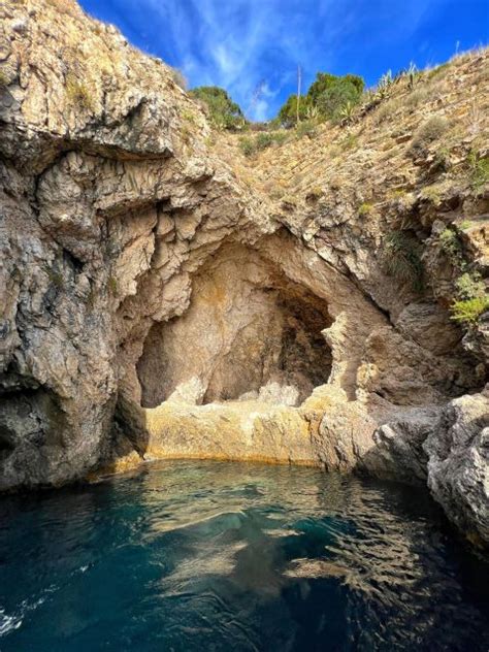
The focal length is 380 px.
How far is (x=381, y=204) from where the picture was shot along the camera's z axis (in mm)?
14016

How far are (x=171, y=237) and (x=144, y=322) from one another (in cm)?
347

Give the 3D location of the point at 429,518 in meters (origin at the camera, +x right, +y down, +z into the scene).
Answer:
(3.95, 4.11, 8.15)

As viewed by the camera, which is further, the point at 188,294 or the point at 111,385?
the point at 188,294

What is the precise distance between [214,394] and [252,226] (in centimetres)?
790

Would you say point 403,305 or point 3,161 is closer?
point 3,161

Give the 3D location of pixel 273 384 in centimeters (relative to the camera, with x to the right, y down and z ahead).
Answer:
(146, 289, 1891)

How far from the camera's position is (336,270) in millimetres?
15586

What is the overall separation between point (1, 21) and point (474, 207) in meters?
12.8

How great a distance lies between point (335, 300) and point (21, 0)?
532 inches

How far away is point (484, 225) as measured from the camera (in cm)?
981

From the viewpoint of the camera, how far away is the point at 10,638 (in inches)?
192

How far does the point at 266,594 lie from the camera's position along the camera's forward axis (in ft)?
18.5

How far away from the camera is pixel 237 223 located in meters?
15.6

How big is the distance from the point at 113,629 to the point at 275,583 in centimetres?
239

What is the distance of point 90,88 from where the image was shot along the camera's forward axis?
1038cm

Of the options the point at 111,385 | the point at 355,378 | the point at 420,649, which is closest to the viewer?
the point at 420,649

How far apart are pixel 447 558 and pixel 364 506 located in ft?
8.46

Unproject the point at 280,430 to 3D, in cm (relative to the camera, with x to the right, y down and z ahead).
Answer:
(125, 369, 1345)

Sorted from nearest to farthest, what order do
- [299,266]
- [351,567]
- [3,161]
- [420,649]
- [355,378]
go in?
[420,649], [351,567], [3,161], [355,378], [299,266]

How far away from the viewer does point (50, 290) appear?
10.4 m

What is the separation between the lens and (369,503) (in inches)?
359

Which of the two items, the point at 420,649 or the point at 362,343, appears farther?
the point at 362,343
